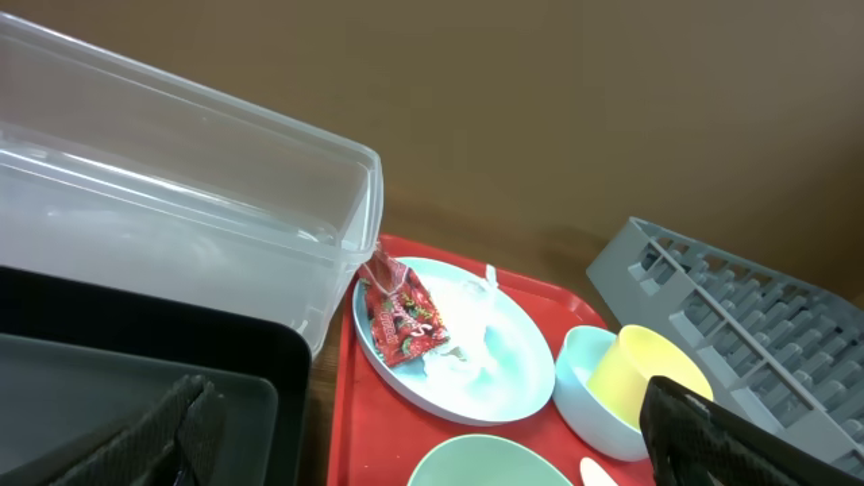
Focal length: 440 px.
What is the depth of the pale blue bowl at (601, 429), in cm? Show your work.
Real size ≈ 10.5 cm
Opposite edges: (573, 328), (608, 455)
Apparent size = √((608 − 573)² + (455 − 328)²) = 132 px
Distance from the camera = focal length × real size / apparent size = 440 × 10.5 / 132 = 35.0 cm
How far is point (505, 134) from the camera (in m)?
0.605
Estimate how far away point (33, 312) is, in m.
0.242
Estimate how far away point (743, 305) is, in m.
0.662
